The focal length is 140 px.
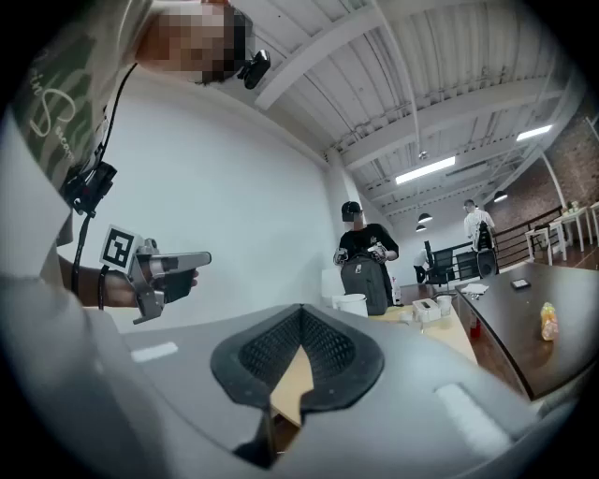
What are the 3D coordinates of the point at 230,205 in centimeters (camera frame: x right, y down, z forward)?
(-44.7, -20.2, 83.4)

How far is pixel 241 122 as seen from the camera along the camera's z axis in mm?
1048

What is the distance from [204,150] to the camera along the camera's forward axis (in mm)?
753

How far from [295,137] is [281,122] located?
264mm

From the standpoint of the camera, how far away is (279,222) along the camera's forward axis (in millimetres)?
1112

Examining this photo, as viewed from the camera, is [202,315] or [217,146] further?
[217,146]

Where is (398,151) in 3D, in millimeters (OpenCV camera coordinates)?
(1835, -1628, 2118)

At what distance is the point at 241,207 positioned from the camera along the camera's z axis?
0.89 m

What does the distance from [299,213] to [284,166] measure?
0.52 meters

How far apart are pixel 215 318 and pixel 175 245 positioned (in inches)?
16.45

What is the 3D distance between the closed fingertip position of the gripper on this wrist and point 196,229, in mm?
776

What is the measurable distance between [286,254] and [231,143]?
3.242ft

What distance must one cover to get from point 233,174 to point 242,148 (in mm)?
311

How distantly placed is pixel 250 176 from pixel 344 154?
71.17 inches

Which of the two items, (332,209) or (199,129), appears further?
(332,209)

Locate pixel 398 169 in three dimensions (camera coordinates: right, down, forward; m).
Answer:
(2.227, -1.546, 2.692)

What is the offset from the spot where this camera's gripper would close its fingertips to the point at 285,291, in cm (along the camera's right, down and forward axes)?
(-10.3, 34.2, 87.8)

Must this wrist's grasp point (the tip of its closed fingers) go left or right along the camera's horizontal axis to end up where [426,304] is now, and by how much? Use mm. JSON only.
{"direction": "right", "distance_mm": 743}

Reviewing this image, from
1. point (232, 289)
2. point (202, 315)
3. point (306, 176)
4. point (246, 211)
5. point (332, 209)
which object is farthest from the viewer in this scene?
point (332, 209)

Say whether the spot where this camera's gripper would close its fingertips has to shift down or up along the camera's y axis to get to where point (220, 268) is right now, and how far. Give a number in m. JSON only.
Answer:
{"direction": "down", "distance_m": 0.120}

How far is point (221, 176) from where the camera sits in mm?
821

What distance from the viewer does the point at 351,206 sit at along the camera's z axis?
1159 mm

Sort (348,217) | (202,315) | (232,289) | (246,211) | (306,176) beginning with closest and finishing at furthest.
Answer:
1. (202,315)
2. (232,289)
3. (246,211)
4. (348,217)
5. (306,176)

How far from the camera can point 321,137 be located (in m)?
1.85

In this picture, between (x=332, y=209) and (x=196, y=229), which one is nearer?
(x=196, y=229)

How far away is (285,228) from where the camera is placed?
45.20 inches

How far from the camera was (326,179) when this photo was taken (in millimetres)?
2010
